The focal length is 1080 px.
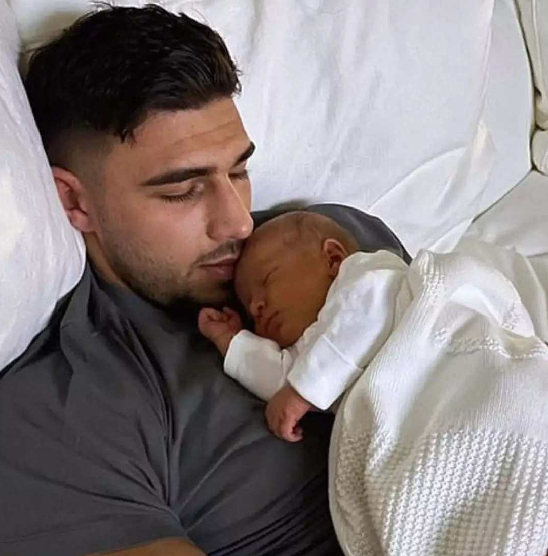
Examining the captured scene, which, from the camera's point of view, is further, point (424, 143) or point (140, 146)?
point (424, 143)

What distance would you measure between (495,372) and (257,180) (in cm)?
47

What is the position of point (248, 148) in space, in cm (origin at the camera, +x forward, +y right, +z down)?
(125, -3, -15)

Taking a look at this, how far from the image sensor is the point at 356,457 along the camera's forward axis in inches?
40.8

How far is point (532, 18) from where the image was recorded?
1819 millimetres

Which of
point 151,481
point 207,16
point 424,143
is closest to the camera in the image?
point 151,481

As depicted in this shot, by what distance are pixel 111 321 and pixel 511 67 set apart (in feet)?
3.19

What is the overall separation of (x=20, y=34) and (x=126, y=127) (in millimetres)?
156

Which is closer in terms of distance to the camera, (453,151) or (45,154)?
(45,154)

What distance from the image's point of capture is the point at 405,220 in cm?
159

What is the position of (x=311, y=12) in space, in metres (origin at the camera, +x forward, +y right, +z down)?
(1.43, 0.05, -0.35)

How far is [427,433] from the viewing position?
3.27ft

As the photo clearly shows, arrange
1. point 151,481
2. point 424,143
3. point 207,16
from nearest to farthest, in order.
point 151,481, point 207,16, point 424,143

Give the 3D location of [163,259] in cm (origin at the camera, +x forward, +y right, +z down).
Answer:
(121, -12, -2)

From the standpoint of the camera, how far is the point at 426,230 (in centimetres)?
162

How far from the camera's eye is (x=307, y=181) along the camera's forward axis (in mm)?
1422

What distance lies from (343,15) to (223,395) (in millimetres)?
603

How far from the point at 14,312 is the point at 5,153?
15 cm

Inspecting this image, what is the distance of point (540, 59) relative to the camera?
184 cm

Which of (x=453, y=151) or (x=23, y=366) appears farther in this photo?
(x=453, y=151)

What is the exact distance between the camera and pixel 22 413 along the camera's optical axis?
102 cm

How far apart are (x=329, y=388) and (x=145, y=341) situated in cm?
21

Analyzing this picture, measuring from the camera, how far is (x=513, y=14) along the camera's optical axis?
6.00 feet
